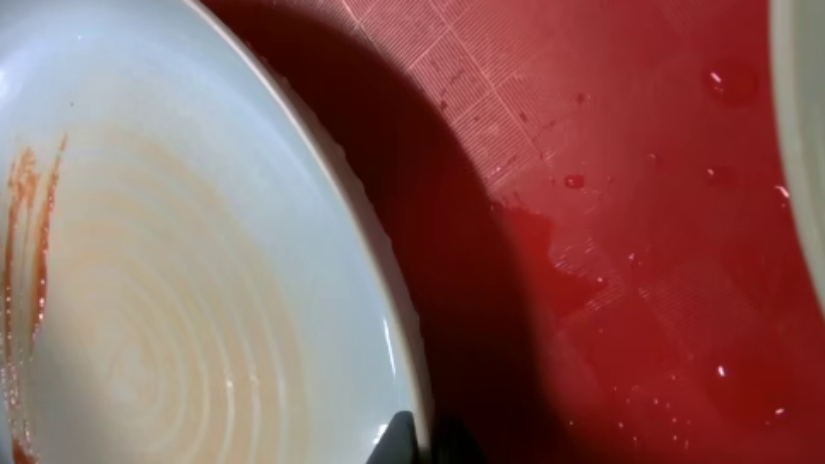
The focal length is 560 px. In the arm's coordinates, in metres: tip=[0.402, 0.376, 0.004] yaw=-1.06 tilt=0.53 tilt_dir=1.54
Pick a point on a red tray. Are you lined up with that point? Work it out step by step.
Red tray: pixel (526, 64)
Where the gripper would land: (443, 419)
Error right in the picture ≈ 0.014 m
Error up in the picture ≈ 0.061 m
Picture right, in the arm's axes = (cos(yaw), sin(yaw)) = (cos(-1.06), sin(-1.06)) = (0.489, -0.872)
Picture up, in the arm's axes = (-sin(yaw), cos(yaw)) = (0.872, 0.489)
Move = error right × picture right + error up × picture up = 0.014 × (0.489, -0.872) + 0.061 × (0.872, 0.489) = (0.060, 0.018) m
Goal = tip + move = (0.402, 0.376) + (0.060, 0.018) = (0.462, 0.394) m
Distance to move = √(0.060² + 0.018²) = 0.063 m
Lined up (within 0.02 m)? 0.063 ≥ 0.02, so no
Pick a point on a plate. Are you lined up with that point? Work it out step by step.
Plate: pixel (156, 365)
Where the gripper would land: (443, 419)
Error right in the picture ≈ -0.071 m
Error up in the picture ≈ -0.002 m
Picture right, in the arm's axes = (cos(yaw), sin(yaw)) = (cos(-1.06), sin(-1.06)) = (0.489, -0.872)
Picture up, in the arm's axes = (-sin(yaw), cos(yaw)) = (0.872, 0.489)
Move = error right × picture right + error up × picture up = -0.071 × (0.489, -0.872) + (-0.002) × (0.872, 0.489) = (-0.036, 0.061) m
Goal = tip + move = (0.402, 0.376) + (-0.036, 0.061) = (0.366, 0.437) m
Distance to move = √((-0.036)² + 0.061²) = 0.071 m
Lined up (within 0.02 m)? 0.071 ≥ 0.02, so no
